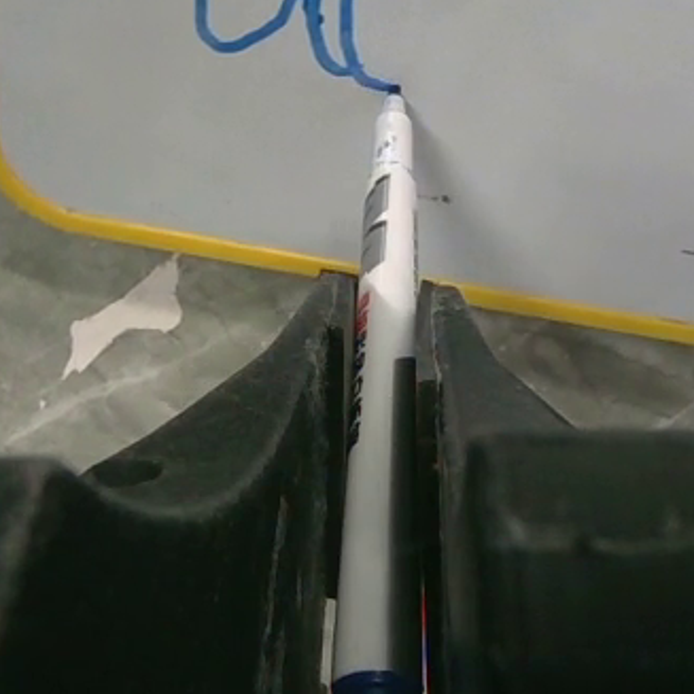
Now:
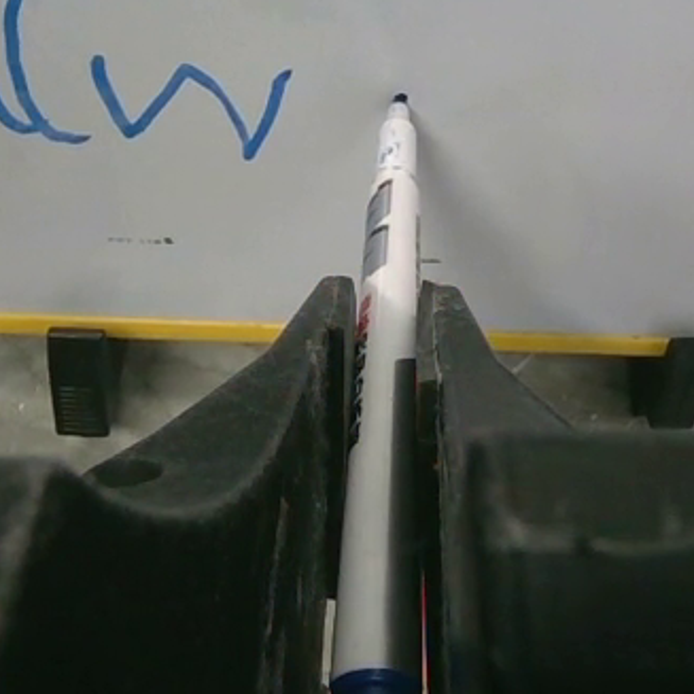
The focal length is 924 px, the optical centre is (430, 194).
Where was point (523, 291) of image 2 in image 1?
out of view
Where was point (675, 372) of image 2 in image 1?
out of view
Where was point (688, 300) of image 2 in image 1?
out of view
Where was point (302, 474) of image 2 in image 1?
on the gripper
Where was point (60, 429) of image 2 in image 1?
hidden
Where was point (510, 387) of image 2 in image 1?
on the gripper
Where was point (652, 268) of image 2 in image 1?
out of view
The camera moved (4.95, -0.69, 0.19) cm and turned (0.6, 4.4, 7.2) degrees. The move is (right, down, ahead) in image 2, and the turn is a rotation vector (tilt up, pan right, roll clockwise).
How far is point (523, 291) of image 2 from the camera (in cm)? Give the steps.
Same point in image 1: out of view, so can't triangulate
Depth ≈ 23.7 cm
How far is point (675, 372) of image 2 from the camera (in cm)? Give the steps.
Same point in image 1: out of view, so can't triangulate
Depth ≈ 25.0 cm
